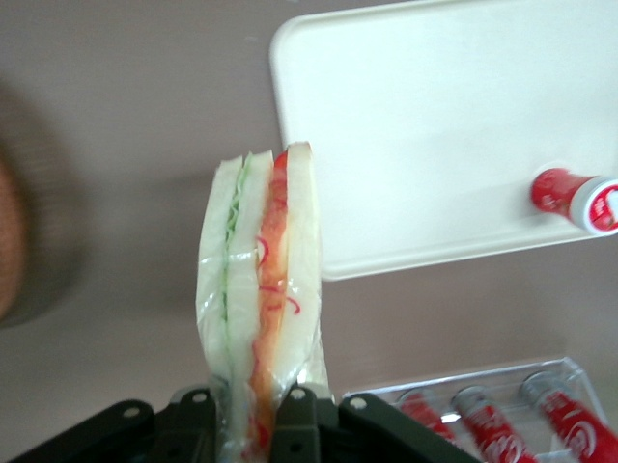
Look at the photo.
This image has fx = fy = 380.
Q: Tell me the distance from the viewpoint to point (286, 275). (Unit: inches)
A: 5.5 inches.
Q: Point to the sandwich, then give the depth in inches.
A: (259, 289), 5.4 inches
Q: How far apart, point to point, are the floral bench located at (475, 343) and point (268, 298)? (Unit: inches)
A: Not in frame.
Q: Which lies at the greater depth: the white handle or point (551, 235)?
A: No white handle in view.
